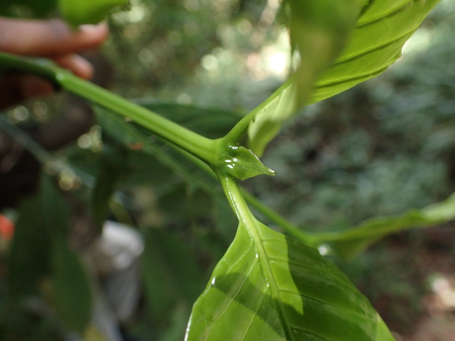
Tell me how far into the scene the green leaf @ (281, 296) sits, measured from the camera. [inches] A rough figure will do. 6
